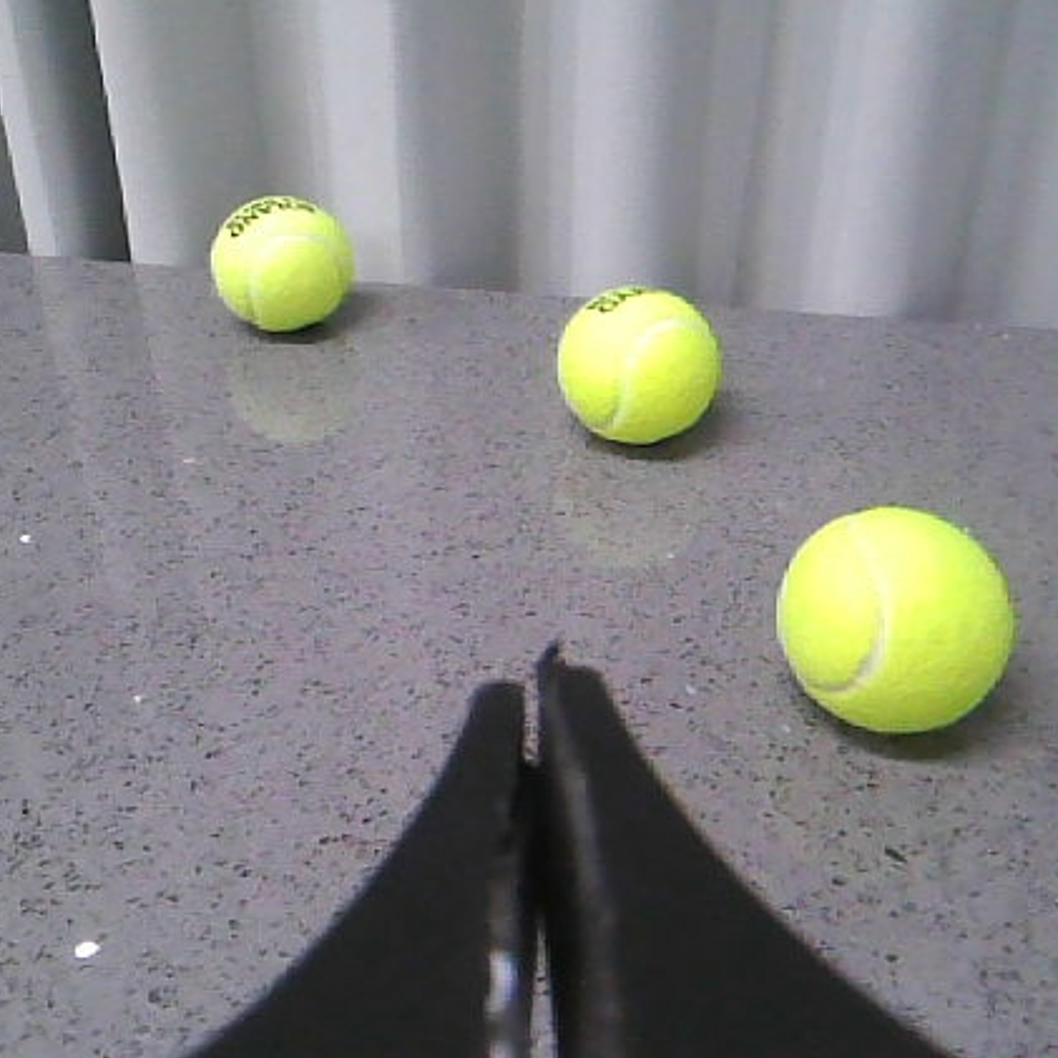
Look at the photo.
gripper opening for the tennis ball at (895,619) ... 6.6 centimeters
the tennis ball at (895,619) depth value ... 34.3 centimeters
